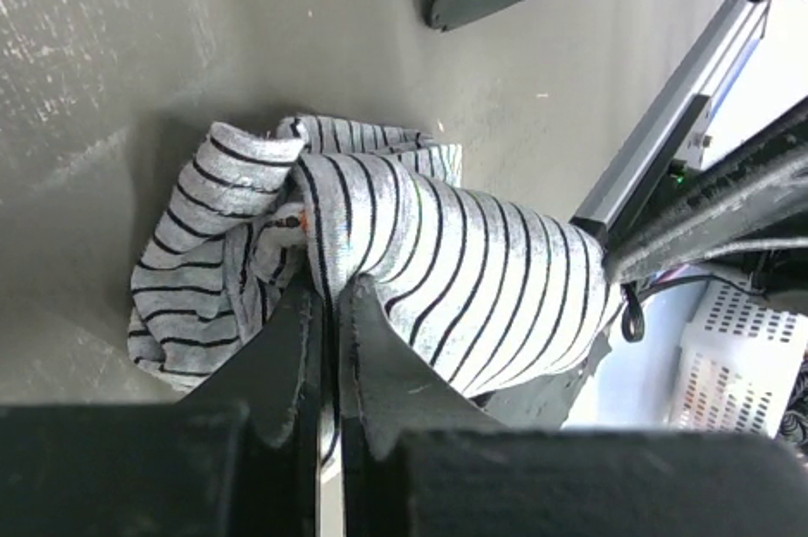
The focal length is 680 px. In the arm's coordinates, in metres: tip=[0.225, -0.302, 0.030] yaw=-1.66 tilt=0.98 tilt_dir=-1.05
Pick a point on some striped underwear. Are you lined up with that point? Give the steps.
Striped underwear: pixel (457, 271)
Where the gripper would land, going straight down: (265, 261)
Offset right in the image ≈ 0.016 m
Offset up in the image ≈ 0.004 m
Image right, in the arm's axes = (cos(yaw), sin(yaw)) = (cos(-1.66), sin(-1.66)) = (-0.089, -0.996)
Image up, in the arm's axes = (-sin(yaw), cos(yaw)) = (0.996, -0.089)
Move = offset right × image right + offset up × image up = 0.016 × (-0.089, -0.996) + 0.004 × (0.996, -0.089) = (0.003, -0.016) m
Target = tip + move = (0.225, -0.302) + (0.003, -0.016) = (0.228, -0.318) m
Length of the move = √(0.003² + (-0.016)²) = 0.016 m
Lined up (within 0.02 m)? 0.016 < 0.02, so yes
